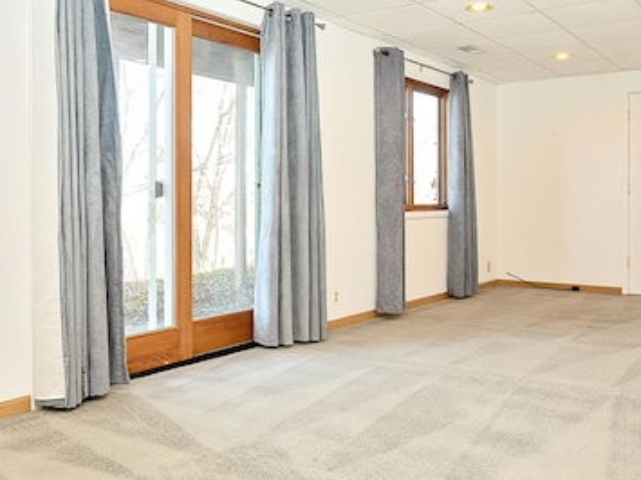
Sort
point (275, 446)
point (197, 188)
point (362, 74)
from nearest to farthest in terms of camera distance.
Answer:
point (275, 446) → point (197, 188) → point (362, 74)

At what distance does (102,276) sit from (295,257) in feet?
5.19

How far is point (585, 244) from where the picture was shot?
731cm

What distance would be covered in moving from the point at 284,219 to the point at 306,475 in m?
2.38

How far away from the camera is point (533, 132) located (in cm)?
760

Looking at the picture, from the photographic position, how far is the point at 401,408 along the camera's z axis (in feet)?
10.8

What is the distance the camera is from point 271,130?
463 centimetres

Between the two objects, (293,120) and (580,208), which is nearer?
(293,120)

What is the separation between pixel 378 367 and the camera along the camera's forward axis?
412cm

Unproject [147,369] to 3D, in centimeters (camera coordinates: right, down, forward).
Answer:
(-98, 74, 407)

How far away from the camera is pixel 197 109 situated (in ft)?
14.5

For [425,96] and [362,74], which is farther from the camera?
[425,96]

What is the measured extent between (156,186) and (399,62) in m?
2.67

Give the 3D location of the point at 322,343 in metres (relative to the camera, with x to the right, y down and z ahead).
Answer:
(0.02, 0.73, 4.85)

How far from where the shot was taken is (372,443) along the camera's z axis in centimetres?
285

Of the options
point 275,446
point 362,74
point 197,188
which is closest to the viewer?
point 275,446

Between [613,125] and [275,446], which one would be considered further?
[613,125]

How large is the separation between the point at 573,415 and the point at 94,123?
106 inches

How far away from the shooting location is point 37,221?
3.37 metres

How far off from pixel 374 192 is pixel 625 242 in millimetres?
3068

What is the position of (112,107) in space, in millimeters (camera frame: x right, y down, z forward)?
(-1053, -682, 3621)

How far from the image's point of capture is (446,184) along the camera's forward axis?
6990 mm

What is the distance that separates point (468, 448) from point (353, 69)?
3613 mm
